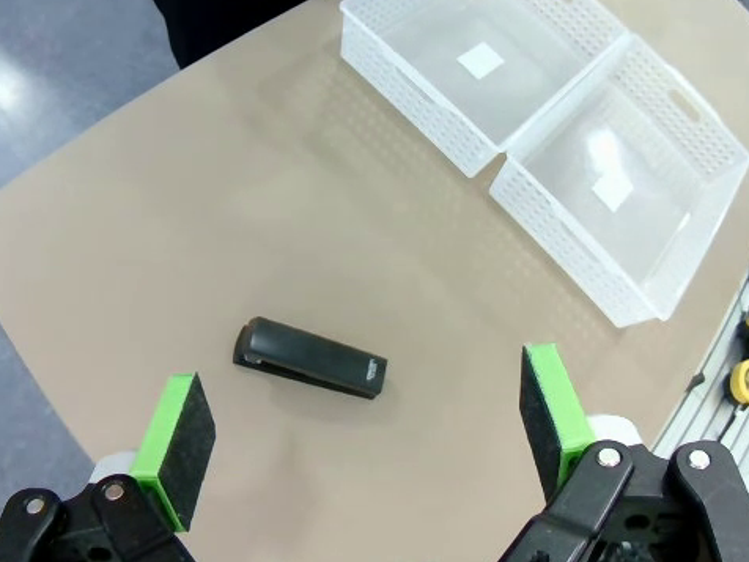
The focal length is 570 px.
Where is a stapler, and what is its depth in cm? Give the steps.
Pixel: (310, 359)
Endpoints: (238, 338), (382, 377)
Apparent span = √((382 - 238)² + (377 - 338)²) = 149 px
Physical span ≈ 11.5 cm
Distance = focal length × physical span / apparent span = 570 × 11.5 / 149 = 44.0 cm
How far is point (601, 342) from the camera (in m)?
0.50
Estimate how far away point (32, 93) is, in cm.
157.2
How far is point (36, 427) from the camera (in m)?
1.18
